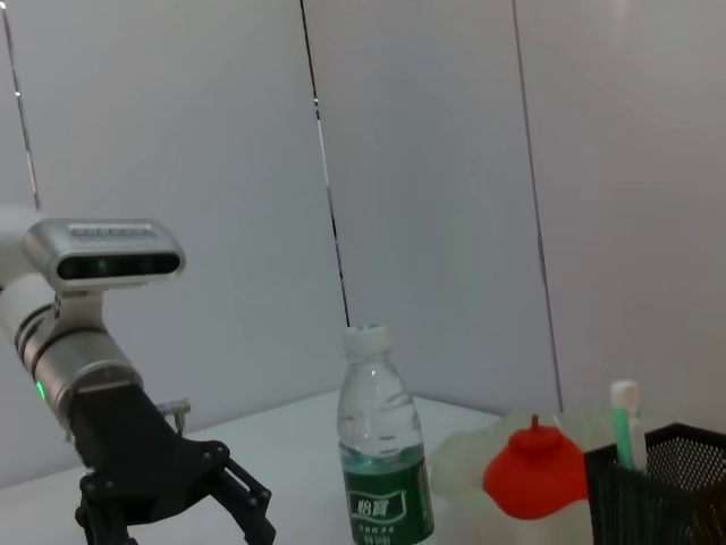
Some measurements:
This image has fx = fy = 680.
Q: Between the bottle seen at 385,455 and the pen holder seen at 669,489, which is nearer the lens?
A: The pen holder.
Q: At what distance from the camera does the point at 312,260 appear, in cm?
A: 106.4 cm.
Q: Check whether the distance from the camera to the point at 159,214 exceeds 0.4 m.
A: Yes.
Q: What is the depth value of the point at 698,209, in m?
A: 0.597 m.
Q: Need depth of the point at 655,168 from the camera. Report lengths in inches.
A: 24.6 in.
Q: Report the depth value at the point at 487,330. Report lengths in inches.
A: 33.0 in.
